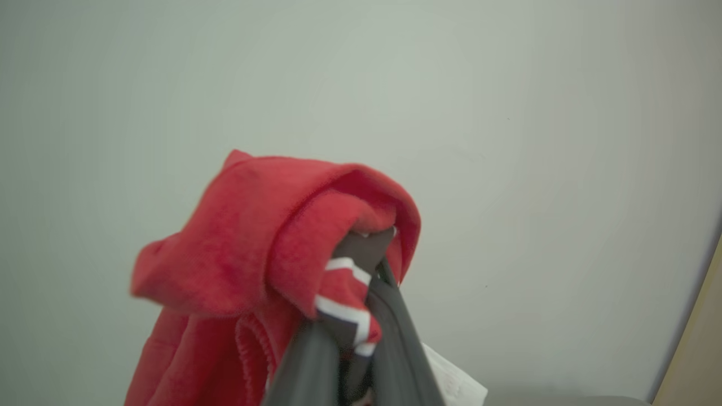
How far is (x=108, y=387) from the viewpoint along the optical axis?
533mm

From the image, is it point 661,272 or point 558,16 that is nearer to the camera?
point 558,16

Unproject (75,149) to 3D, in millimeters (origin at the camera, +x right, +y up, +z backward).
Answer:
(-497, 131, -464)

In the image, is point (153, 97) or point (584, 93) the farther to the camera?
point (584, 93)

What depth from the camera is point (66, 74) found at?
442mm

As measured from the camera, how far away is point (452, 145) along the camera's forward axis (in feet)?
1.95

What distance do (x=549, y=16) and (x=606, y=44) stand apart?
0.545 ft

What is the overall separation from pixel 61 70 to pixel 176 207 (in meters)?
0.29

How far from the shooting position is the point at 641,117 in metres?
0.67

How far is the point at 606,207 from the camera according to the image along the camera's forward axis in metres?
0.70

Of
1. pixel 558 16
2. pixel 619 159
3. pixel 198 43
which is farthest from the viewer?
pixel 619 159

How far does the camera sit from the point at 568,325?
0.74 m

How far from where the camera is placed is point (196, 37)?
0.47 meters

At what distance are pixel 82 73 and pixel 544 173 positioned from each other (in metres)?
0.94

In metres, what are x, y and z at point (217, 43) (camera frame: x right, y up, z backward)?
(-0.252, 0.321, -0.482)

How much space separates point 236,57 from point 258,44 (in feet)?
0.15

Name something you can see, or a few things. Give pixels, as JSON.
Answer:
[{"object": "clothing", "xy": [271, 243]}]

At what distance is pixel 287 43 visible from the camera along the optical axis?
0.50 meters
